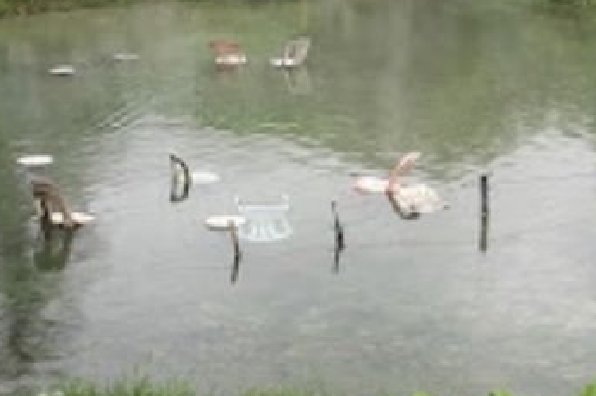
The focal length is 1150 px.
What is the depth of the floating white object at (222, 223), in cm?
887.5
